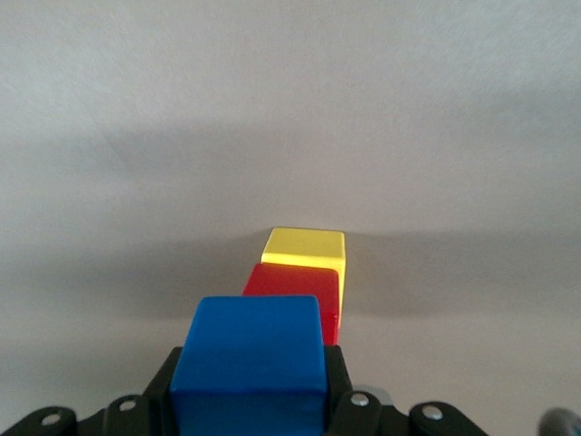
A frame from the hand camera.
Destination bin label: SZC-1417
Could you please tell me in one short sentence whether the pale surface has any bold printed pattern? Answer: No, the pale surface looks plain, with only soft shadows across it.
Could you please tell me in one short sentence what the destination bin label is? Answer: The destination bin label is SZC-1417.
Checking: how far is pixel (331, 351) from my camera right now? A rough figure will do. Answer: ~6 inches.
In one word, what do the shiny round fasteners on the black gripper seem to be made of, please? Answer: Metal
How far does the blue cube @ (249, 366) lie from the point of view of this shot? A rough figure will do. Answer: ~5 inches.
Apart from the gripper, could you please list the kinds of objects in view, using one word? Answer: Blocks
